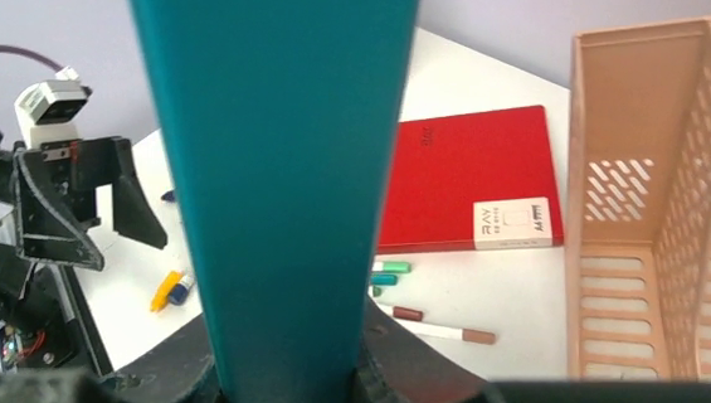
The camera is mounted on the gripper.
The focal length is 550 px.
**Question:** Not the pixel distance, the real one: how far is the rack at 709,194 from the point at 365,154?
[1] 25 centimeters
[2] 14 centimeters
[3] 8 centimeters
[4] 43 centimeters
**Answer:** 4

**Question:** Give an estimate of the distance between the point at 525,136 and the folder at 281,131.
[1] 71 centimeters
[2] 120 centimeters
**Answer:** 1

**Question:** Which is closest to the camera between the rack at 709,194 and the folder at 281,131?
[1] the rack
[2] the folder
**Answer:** 2

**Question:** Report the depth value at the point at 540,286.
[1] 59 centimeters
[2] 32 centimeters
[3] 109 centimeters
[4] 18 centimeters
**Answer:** 1

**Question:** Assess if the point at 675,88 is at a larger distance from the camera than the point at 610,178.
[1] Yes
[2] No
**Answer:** 2

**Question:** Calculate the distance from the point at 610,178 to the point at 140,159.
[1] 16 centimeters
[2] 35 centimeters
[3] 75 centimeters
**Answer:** 3

